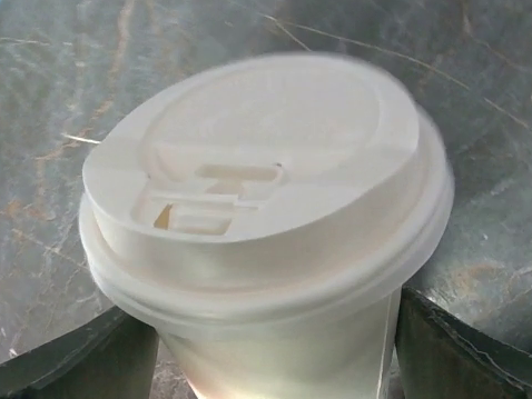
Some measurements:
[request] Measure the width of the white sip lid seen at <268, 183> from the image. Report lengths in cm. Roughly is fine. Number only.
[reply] 8
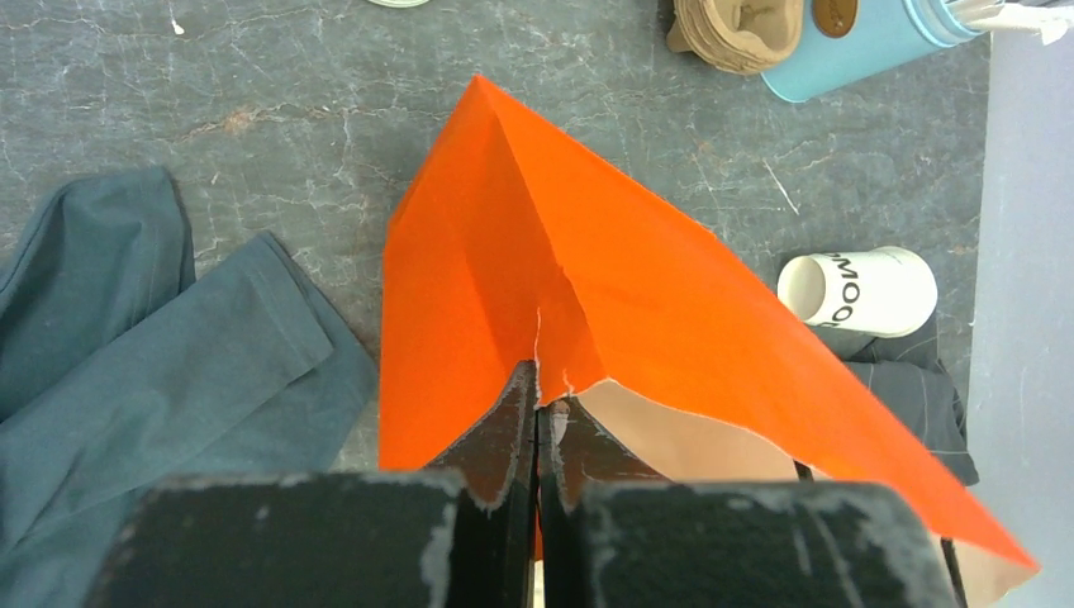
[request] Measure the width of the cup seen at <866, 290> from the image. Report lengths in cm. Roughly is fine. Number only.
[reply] 7
